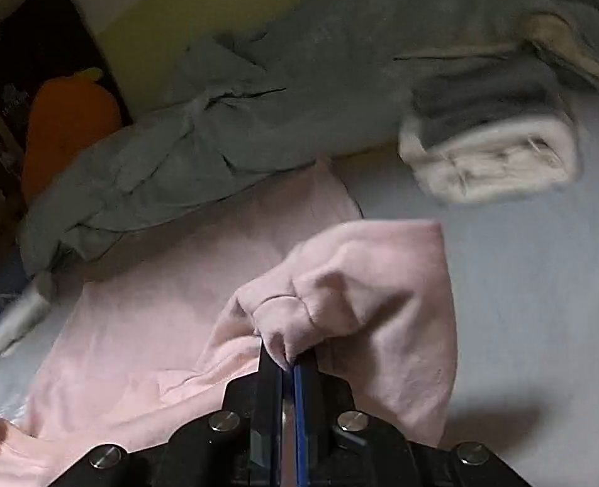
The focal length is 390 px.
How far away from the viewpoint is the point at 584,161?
0.28 meters

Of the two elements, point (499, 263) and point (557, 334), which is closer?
point (557, 334)

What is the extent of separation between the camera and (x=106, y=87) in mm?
1106

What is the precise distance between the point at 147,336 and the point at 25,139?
1.28 meters

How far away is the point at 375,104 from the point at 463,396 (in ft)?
1.47

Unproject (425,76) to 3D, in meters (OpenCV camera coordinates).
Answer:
(0.188, -0.247, 0.515)

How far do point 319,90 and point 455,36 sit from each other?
0.833ft

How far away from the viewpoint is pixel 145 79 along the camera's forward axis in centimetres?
112.6

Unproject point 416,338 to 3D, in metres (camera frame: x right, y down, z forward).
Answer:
(0.037, 0.030, 0.115)

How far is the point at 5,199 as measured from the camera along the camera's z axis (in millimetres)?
1163

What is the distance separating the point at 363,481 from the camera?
0.206 feet

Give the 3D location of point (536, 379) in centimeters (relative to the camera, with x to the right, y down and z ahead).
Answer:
(12.9, 7.3, 17.3)

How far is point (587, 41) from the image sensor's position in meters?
0.36

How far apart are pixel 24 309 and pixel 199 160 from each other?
18.19 inches

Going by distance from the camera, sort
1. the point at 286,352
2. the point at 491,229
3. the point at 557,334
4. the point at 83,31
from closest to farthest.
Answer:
the point at 286,352, the point at 557,334, the point at 491,229, the point at 83,31

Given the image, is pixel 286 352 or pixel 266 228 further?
pixel 266 228

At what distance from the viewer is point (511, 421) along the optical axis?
0.16 metres

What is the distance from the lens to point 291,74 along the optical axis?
78.7 cm

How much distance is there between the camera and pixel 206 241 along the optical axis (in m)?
0.56

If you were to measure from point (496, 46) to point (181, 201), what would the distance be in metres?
0.63

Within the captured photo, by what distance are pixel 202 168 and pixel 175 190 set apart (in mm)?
85

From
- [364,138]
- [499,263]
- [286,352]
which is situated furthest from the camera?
[364,138]

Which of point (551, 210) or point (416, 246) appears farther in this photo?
point (551, 210)
